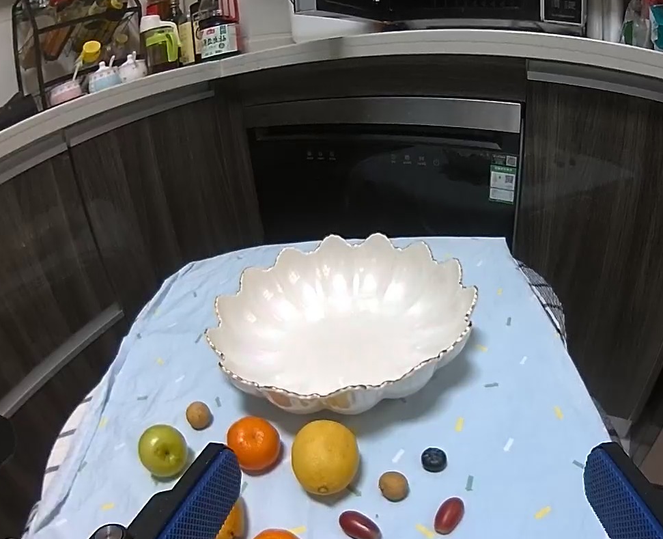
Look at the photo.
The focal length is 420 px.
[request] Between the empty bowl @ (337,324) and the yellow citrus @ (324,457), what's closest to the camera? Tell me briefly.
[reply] The yellow citrus sits closer.
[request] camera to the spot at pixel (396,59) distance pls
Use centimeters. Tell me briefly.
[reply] Estimated at 64.6 centimeters.
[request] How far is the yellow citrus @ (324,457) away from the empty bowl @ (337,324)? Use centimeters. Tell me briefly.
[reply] They're about 22.4 centimeters apart.
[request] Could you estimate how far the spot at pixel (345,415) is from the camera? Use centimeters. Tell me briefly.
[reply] Depth: 37.8 centimeters.
